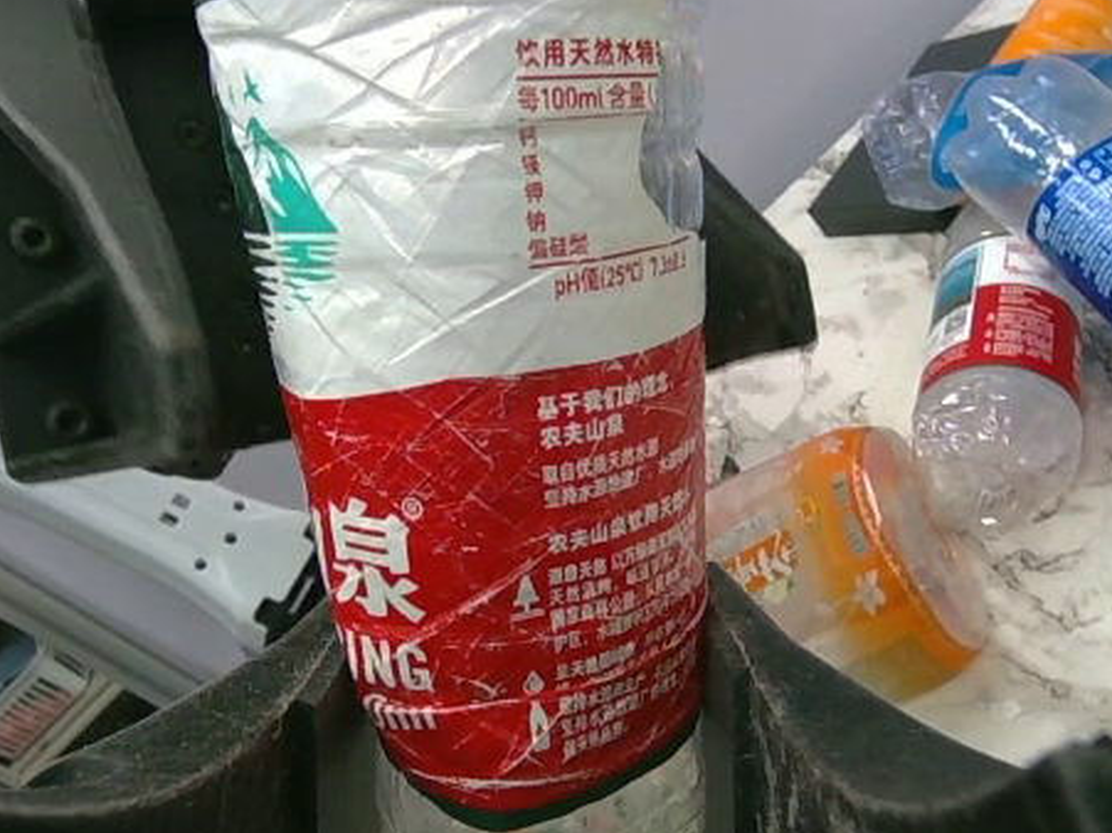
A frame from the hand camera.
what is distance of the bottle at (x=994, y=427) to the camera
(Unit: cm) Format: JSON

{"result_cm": 35.8}

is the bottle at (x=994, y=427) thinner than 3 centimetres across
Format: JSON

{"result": false}

